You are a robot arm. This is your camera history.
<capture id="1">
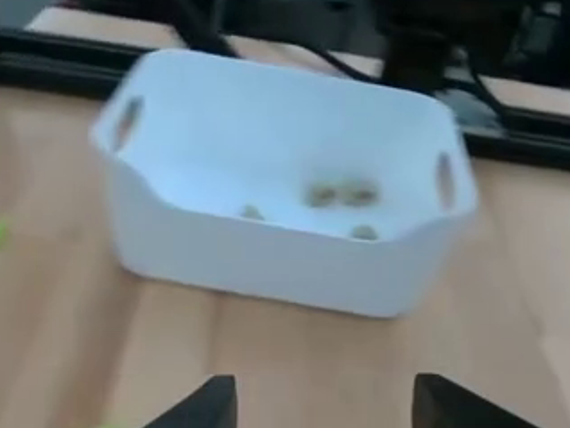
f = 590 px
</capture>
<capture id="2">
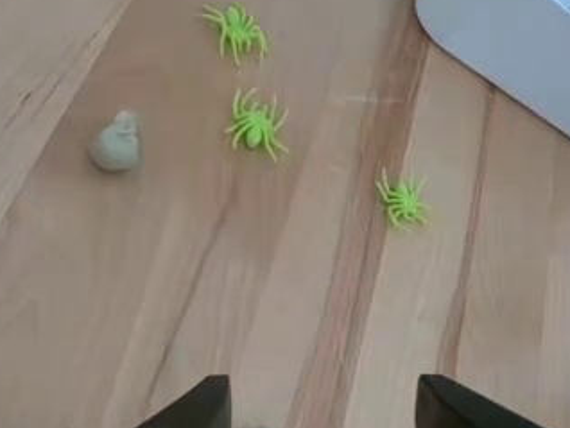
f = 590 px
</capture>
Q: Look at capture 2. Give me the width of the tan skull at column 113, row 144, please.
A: roughly 0.6 in
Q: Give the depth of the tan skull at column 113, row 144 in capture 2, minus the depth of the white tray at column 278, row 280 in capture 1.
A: -4.4 in
